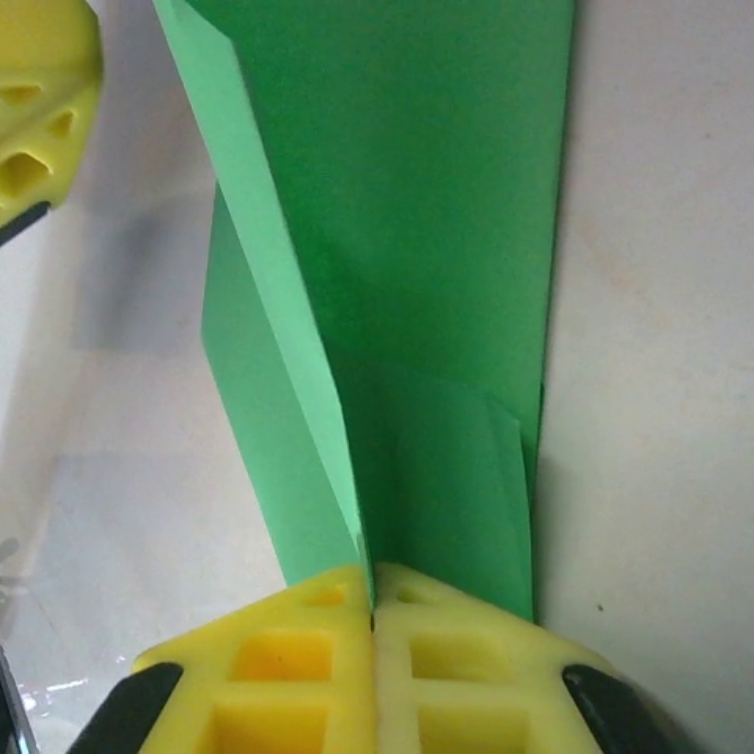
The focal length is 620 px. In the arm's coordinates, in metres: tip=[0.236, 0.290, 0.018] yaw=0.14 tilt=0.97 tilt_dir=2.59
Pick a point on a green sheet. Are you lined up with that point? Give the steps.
Green sheet: pixel (384, 134)
Going straight down, the gripper lands at: (411, 588)
Offset right in the picture ≈ 0.008 m, ignoring height (the point only appears left of the landing spot because of the viewpoint)
Offset up in the picture ≈ 0.069 m
Picture right, in the arm's axes = (cos(yaw), sin(yaw)) = (cos(0.14), sin(0.14)) = (0.990, 0.140)
Picture up, in the arm's axes = (-sin(yaw), cos(yaw)) = (-0.140, 0.990)
Move = offset right × picture right + offset up × picture up = 0.008 × (0.990, 0.140) + 0.069 × (-0.140, 0.990) = (-0.002, 0.069) m
Goal = tip + move = (0.236, 0.290) + (-0.002, 0.069) = (0.234, 0.359) m
Distance to move = √((-0.002)² + 0.069²) = 0.069 m
Lined up (within 0.02 m)? 0.069 ≥ 0.02, so no
